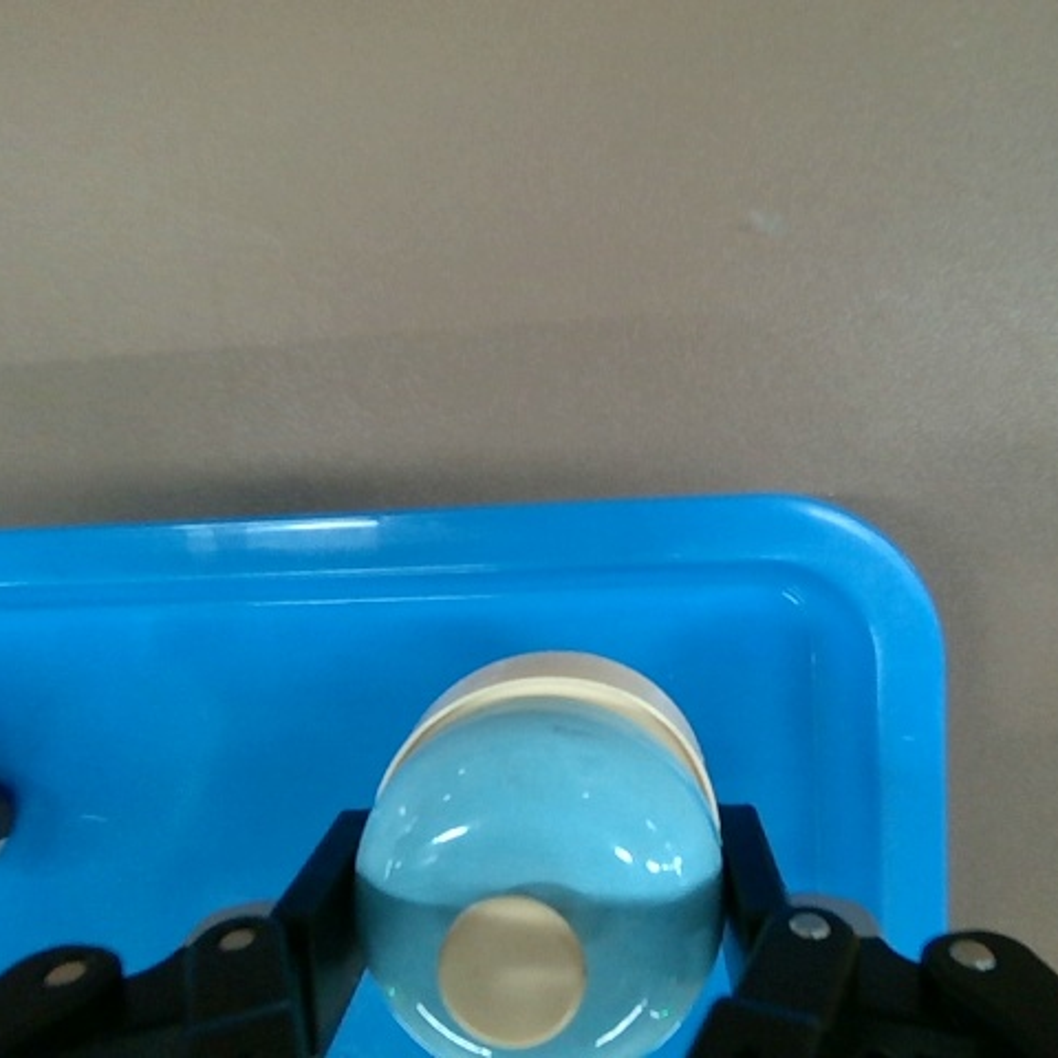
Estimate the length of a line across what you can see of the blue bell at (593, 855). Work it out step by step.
Actual size: about 5.5 cm
Edge pixels: (358, 855), (721, 855)
Apparent size = 721 - 358 = 363 px
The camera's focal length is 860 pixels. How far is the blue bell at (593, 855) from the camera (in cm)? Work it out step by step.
Distance from the camera = focal length * actual size / apparent size = 860 * 5.5 / 363 = 13.0 cm
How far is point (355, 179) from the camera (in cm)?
21.0
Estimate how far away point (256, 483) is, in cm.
22.2
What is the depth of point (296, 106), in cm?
21.0
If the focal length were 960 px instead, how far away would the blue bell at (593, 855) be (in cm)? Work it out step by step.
Distance from the camera = focal length * actual size / apparent size = 960 * 5.5 / 363 = 14.5 cm
